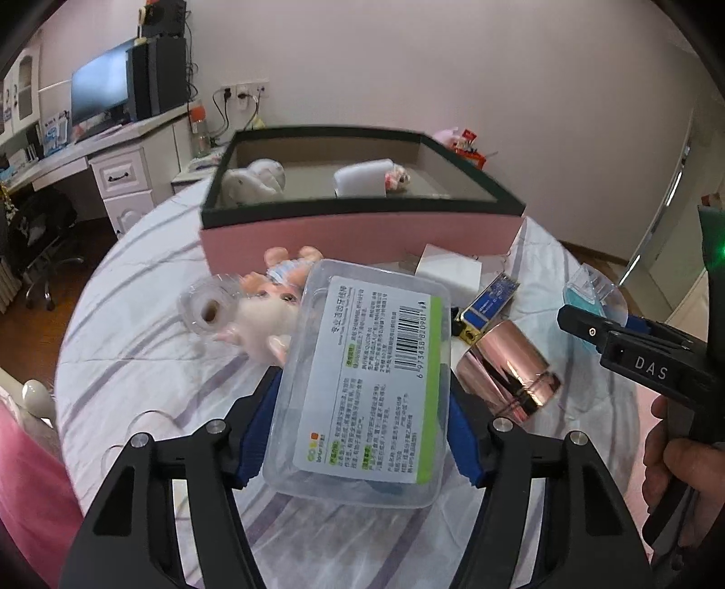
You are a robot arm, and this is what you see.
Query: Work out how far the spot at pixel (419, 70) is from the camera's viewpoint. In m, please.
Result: 0.973 meters
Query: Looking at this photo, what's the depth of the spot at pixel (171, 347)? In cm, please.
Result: 14.5 centimeters
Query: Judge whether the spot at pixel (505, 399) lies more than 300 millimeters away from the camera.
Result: no
